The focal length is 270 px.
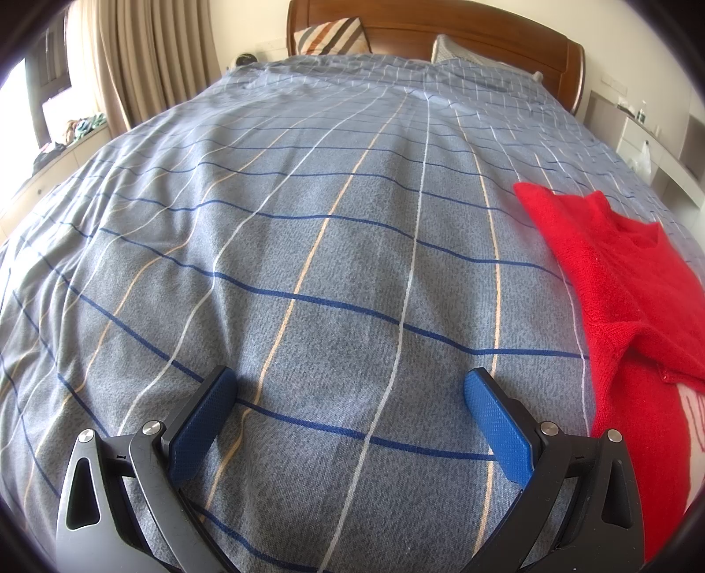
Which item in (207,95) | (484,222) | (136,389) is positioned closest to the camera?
(136,389)

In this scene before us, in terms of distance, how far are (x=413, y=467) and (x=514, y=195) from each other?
8.16 inches

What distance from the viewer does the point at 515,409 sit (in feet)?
0.22

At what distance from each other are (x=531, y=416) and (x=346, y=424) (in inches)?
2.25

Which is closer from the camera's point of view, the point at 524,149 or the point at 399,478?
the point at 399,478

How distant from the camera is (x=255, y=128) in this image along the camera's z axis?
0.26 meters

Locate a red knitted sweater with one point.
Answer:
[626, 291]

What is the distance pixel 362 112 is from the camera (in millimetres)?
315

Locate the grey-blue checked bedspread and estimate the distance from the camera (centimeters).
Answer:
[309,246], 13.2 centimeters

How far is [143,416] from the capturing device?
0.07 m

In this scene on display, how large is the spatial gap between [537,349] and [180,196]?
252 millimetres

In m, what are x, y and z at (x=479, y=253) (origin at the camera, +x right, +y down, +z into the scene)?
(0.069, -0.021, 0.131)

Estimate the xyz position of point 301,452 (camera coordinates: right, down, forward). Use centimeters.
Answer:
(-1.5, 4.8, 7.2)

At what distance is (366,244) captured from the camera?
132 millimetres

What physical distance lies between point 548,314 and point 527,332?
0.02 m

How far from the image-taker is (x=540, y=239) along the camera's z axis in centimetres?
14.3

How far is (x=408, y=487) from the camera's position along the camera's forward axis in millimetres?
63

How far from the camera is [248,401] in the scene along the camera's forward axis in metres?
0.08

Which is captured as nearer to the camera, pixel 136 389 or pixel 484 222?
pixel 136 389
